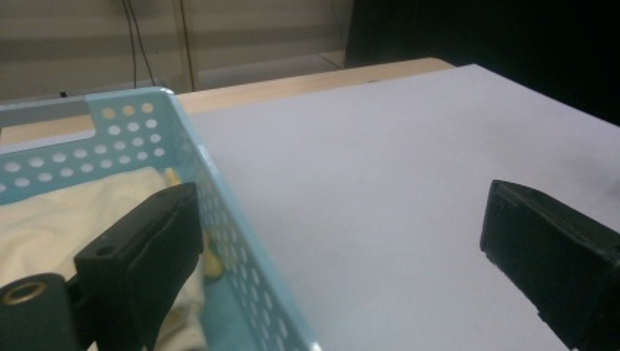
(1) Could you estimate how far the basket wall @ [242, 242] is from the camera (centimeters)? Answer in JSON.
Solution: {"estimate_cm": 17.0}
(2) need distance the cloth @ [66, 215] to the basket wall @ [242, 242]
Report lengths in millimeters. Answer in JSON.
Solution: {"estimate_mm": 146}
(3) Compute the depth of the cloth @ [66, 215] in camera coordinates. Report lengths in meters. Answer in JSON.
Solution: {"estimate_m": 0.223}
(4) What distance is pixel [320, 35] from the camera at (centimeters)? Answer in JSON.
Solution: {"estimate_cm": 173.3}
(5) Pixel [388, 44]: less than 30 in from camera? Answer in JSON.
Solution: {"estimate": false}
